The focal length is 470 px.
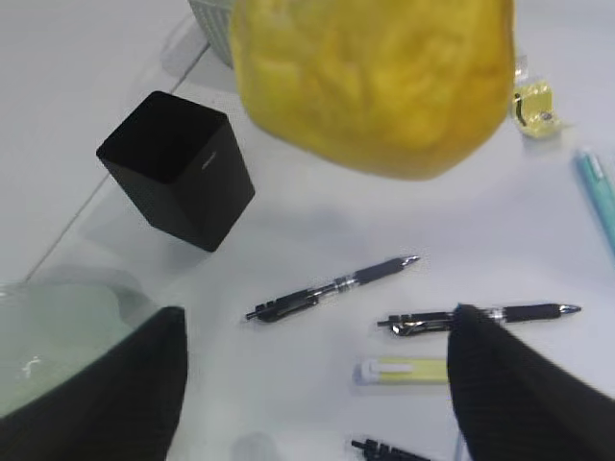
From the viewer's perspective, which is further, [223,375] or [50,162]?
[50,162]

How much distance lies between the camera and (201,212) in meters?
0.371

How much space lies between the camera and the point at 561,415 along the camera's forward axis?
7.3 centimetres

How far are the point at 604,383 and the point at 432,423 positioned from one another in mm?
119

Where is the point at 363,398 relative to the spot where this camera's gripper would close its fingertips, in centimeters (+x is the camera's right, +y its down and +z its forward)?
(3.7, 9.7, 21.5)

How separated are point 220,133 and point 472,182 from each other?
0.224m

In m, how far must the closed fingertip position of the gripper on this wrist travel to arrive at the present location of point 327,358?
0.244

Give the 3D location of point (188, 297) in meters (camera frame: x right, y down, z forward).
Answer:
(-0.099, 0.068, 0.392)

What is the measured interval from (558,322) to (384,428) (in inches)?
5.86

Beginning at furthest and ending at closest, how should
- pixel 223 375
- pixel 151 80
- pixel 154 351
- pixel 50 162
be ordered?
pixel 151 80, pixel 50 162, pixel 223 375, pixel 154 351

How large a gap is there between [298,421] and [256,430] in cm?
3.0

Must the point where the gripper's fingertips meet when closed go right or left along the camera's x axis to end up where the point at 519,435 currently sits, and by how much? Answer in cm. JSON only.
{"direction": "right", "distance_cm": 3.5}

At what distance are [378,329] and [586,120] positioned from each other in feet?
0.929

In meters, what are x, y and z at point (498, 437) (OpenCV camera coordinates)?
(0.037, 0.043, 0.093)

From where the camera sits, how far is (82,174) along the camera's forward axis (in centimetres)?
47.8

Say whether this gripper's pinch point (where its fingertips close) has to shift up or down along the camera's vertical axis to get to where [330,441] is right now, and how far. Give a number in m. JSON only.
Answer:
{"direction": "down", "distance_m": 0.122}

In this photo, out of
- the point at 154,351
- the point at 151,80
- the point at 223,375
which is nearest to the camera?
the point at 154,351

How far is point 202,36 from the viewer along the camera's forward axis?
578 mm

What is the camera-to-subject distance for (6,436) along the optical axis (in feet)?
0.217

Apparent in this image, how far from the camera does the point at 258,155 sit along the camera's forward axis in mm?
467

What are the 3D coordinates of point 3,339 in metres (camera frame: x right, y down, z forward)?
(-0.229, 0.094, 0.359)

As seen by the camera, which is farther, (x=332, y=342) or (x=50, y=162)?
(x=50, y=162)

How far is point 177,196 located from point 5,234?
8.66 inches

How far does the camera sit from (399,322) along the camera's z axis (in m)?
0.353

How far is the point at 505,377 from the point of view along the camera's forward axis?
89 millimetres

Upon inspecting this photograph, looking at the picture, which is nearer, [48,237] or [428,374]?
[428,374]

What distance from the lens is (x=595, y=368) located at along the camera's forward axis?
328mm
